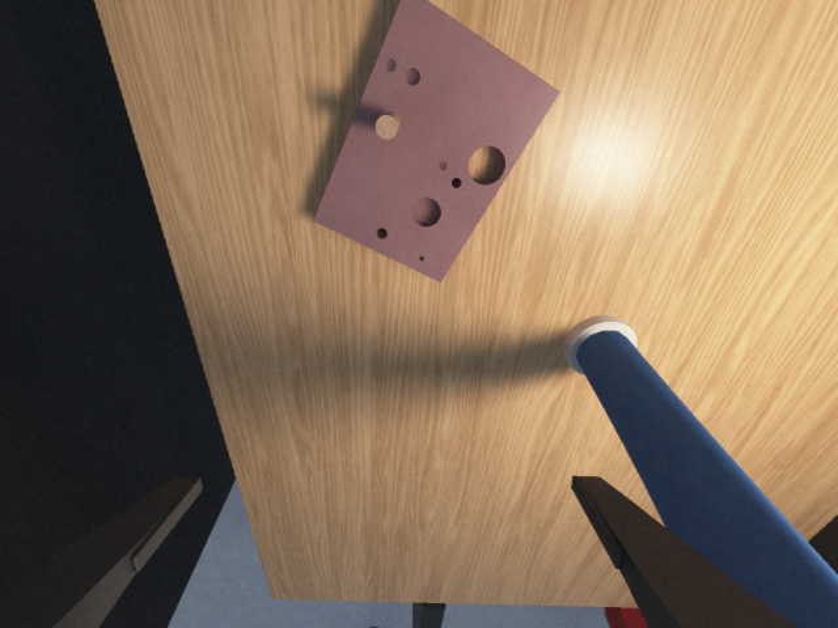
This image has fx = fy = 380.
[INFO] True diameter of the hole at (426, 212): 1.2 in
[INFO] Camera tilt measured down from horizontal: 59 deg
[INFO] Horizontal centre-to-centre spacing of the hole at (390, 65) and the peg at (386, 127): 1.8 in
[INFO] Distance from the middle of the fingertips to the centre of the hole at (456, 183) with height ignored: 2.0 in
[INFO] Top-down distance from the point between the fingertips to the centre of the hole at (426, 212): 0.9 in
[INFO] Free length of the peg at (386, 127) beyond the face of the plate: 1.9 in
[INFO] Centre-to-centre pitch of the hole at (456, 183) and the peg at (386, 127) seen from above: 3.3 in
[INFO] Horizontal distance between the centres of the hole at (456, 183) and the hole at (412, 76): 4.0 in
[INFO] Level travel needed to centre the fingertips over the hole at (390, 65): 4.6 in
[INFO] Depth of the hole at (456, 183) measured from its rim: 0.8 in
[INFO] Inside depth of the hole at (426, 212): 0.6 in
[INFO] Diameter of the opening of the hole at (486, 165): 1.4 in
